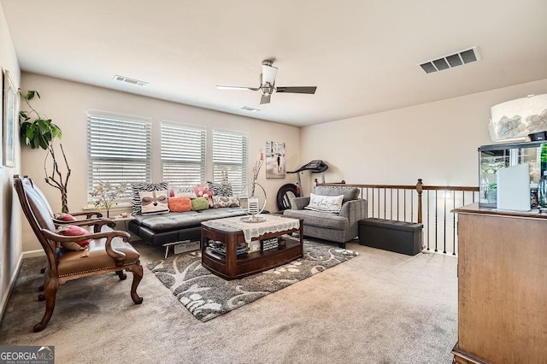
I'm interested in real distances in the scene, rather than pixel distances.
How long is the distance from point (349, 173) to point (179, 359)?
5.57 meters

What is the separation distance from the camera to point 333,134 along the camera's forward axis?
263 inches

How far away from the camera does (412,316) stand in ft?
6.89

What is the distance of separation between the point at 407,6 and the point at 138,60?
3004mm

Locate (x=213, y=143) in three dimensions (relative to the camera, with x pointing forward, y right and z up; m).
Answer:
(5.61, -1.34, 0.84)

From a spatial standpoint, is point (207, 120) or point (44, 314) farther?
point (207, 120)

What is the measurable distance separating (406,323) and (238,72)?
11.2ft

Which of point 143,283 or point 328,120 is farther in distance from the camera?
point 328,120

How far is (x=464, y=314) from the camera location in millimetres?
1471

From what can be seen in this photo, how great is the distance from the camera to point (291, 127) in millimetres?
7297

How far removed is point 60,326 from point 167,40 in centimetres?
279

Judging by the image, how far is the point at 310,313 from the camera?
7.03ft

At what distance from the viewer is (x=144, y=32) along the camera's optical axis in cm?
256

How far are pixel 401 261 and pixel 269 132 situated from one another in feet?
14.5

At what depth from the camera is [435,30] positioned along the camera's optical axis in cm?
249

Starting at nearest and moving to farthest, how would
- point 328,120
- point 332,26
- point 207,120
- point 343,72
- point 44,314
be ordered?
point 44,314 → point 332,26 → point 343,72 → point 207,120 → point 328,120

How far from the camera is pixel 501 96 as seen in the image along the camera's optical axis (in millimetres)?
4180

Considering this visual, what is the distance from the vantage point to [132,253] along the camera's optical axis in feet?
7.52

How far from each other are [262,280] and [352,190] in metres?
2.68

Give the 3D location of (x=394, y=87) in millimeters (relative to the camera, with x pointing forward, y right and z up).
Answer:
(4137, 1978, 1545)

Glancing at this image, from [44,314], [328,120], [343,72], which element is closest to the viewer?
[44,314]

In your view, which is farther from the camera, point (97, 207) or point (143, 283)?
point (97, 207)

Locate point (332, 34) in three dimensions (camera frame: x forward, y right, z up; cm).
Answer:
(258, 61, 150)
